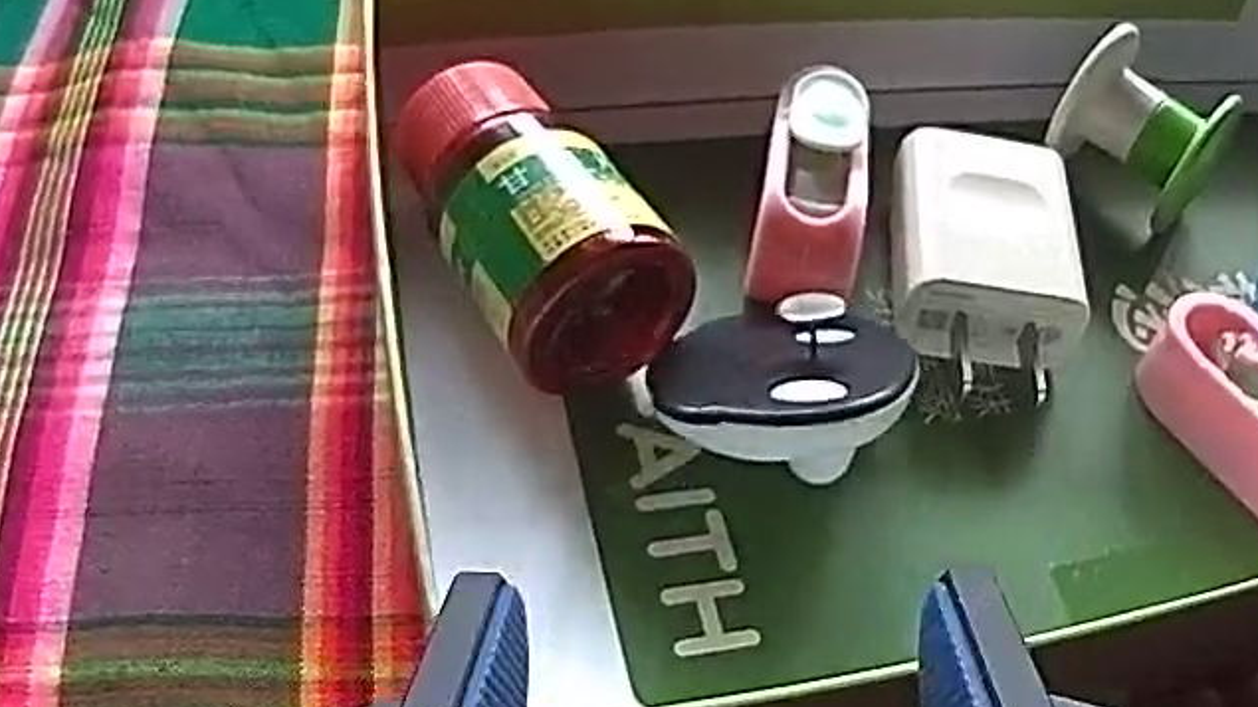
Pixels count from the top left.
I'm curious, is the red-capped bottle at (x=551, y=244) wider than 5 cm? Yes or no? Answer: no
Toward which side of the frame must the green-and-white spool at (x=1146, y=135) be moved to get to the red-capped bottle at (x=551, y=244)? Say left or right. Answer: left
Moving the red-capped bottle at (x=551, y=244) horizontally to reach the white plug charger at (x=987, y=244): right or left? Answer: right
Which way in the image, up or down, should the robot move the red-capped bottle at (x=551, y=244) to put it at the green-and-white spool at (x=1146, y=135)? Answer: up
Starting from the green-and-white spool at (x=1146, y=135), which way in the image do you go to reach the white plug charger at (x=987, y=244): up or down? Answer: down
